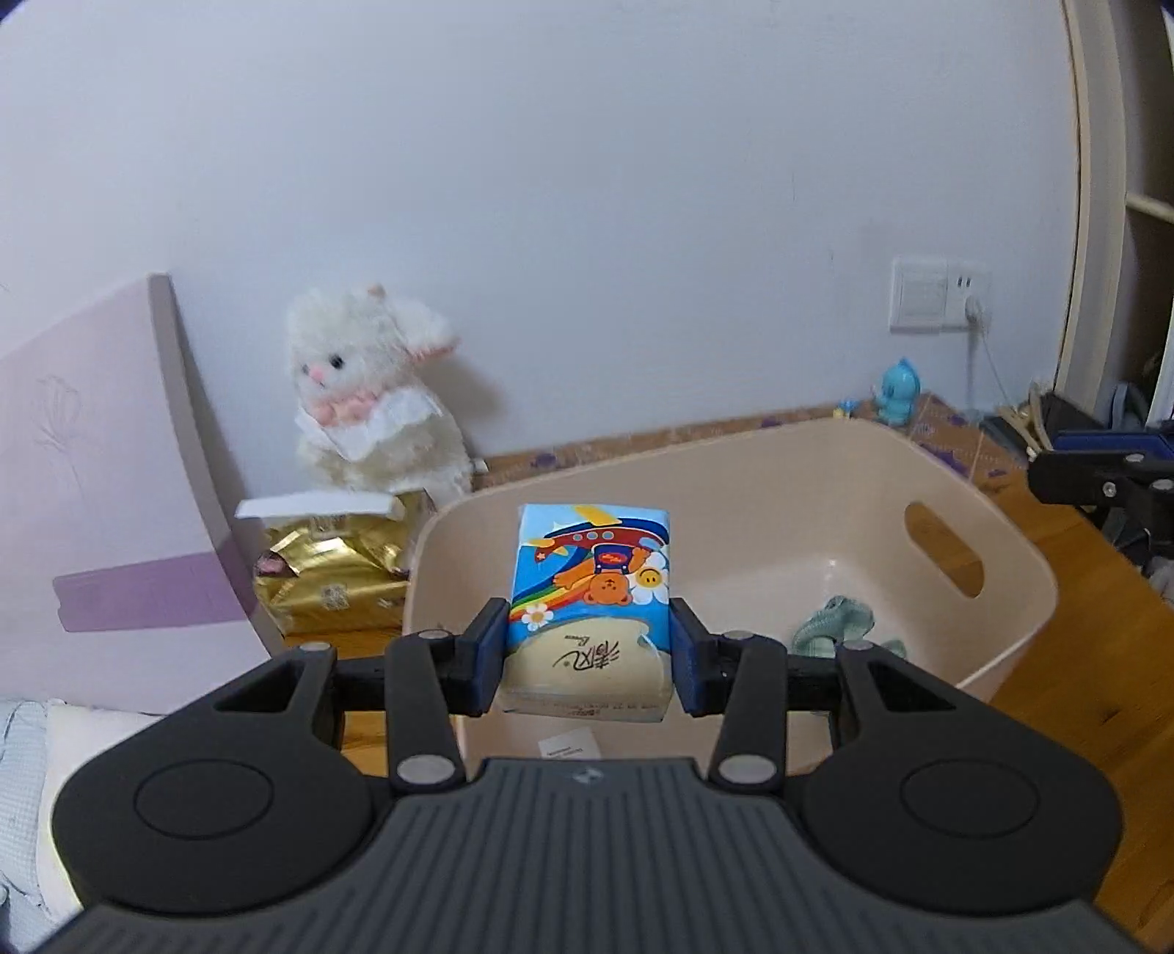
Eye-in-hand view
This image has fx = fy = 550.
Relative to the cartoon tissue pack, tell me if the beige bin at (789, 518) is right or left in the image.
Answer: Right.
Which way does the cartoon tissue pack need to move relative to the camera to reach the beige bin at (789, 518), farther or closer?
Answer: Farther.
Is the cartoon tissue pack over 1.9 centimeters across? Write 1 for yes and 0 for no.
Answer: 1
